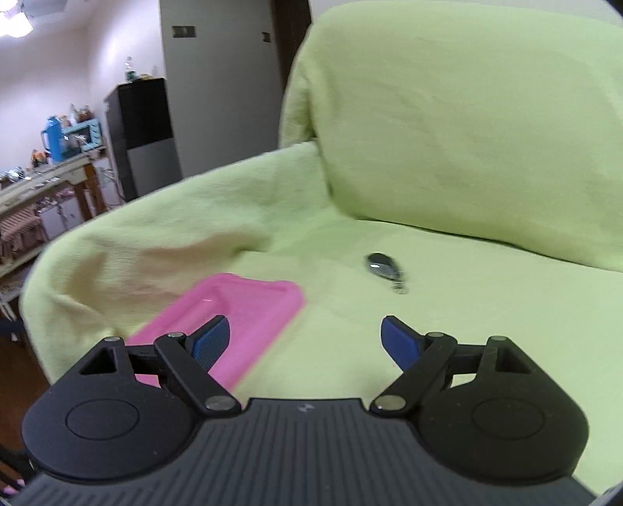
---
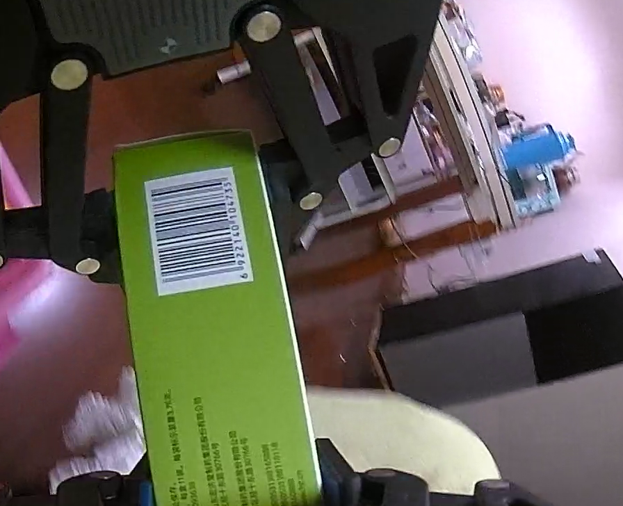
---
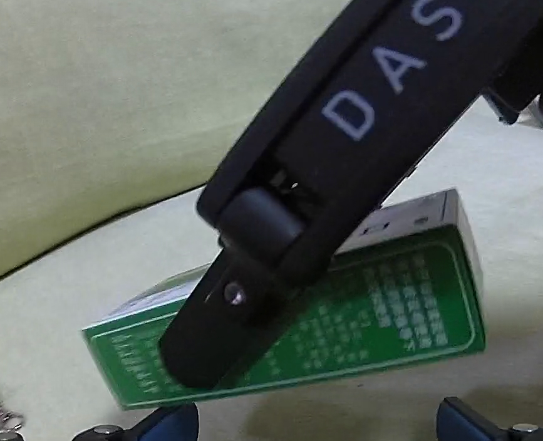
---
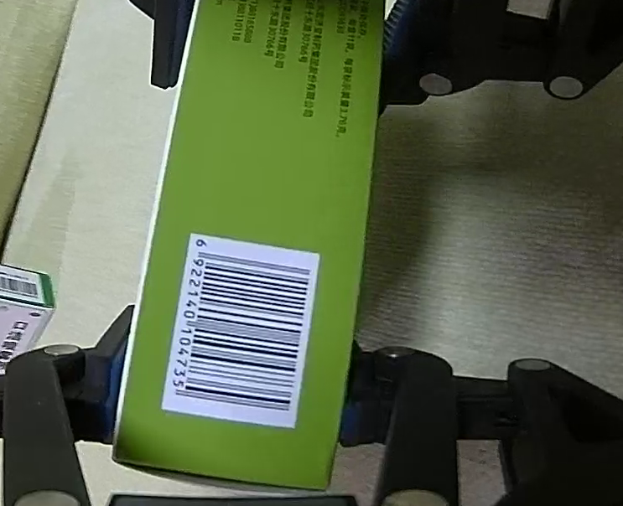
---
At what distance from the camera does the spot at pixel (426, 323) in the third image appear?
I'd estimate 8.6 cm.
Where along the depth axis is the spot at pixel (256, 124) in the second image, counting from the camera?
Estimated at 171.1 cm.
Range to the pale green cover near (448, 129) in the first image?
It's roughly 39.0 cm from the lens.
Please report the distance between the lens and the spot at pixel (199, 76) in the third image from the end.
It's roughly 143.9 cm from the lens.
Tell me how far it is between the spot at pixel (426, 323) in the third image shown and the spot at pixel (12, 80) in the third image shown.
Around 35.3 cm.
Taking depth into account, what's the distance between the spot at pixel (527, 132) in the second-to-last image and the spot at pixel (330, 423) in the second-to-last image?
Around 40.3 cm, point to point.
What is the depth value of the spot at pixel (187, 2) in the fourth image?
That's 10.7 cm.
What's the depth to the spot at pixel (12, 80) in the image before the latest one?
Around 31.4 cm.
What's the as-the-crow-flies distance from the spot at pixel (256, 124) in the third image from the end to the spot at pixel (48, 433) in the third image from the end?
I get 130.1 cm.
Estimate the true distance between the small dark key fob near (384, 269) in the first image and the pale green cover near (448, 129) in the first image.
I get 24.8 cm.
